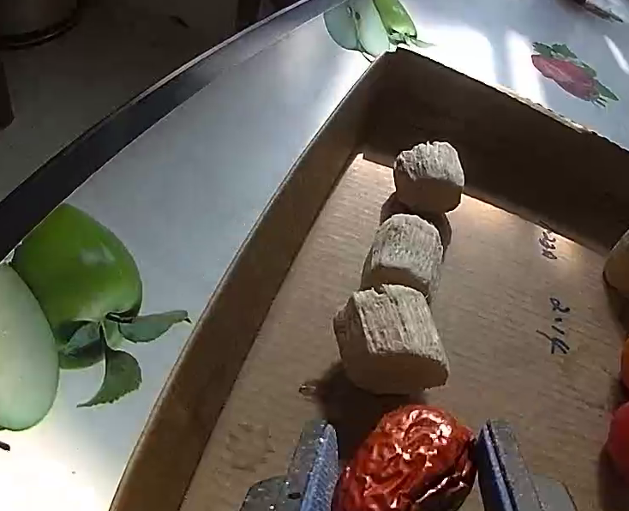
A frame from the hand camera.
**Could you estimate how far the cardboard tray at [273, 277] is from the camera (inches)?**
6.9in

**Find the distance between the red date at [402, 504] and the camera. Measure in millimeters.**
94mm

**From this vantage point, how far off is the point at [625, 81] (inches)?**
14.9in

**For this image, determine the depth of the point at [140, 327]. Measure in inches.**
6.4in

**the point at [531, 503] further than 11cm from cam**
nope

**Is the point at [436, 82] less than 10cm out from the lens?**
nope

